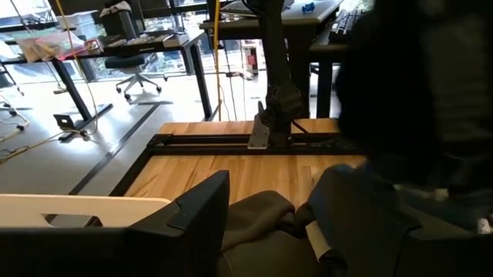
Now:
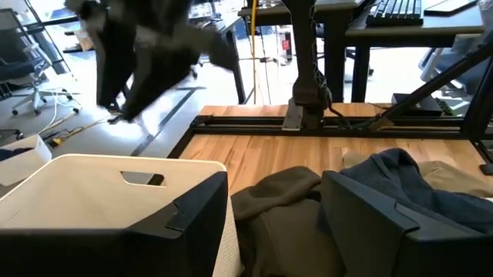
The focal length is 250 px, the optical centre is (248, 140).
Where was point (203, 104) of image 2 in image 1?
[166, 120]
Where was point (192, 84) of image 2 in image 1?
[156, 98]
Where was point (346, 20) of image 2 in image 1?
[309, 36]
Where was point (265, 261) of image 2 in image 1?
out of view
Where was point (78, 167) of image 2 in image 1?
out of view
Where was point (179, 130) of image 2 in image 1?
[138, 149]
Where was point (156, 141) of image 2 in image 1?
[116, 159]
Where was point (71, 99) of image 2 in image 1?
[15, 115]
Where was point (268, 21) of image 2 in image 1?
[232, 35]
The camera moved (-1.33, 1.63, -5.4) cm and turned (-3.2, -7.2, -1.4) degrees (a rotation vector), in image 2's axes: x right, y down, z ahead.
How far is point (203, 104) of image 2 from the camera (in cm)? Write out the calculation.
In image 1: (166, 120)
Lens distortion: small
With the camera's turn undone = (166, 120) rotated by (3.2, 7.2, 1.4) degrees = (200, 105)
Shift in x = 200 - 203 = -3 px, too small to triangulate
Estimated depth ~ 280.8 cm
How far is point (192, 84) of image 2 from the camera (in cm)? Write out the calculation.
In image 1: (156, 98)
Lens distortion: small
With the camera's turn undone = (156, 98) rotated by (3.2, 7.2, 1.4) degrees = (191, 83)
Shift in x = 191 - 192 = -1 px, too small to triangulate
Estimated depth ~ 337.6 cm
